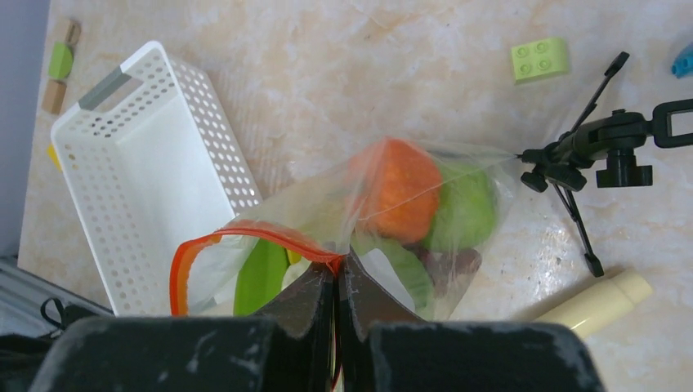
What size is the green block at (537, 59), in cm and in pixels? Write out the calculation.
True span ≈ 4.9 cm
Edge pixels: (513, 65), (567, 53)
Apparent span = √((567 − 513)² + (65 − 53)²) = 55 px
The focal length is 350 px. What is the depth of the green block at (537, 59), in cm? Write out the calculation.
Distance from the camera = focal length × true span ÷ apparent span = 350 × 4.9 ÷ 55 = 31.2 cm
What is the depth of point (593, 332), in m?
0.308
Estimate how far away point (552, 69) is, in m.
0.321
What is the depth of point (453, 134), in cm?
36.8
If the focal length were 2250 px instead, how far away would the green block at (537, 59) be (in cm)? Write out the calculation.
Distance from the camera = focal length × true span ÷ apparent span = 2250 × 4.9 ÷ 55 = 200.5 cm
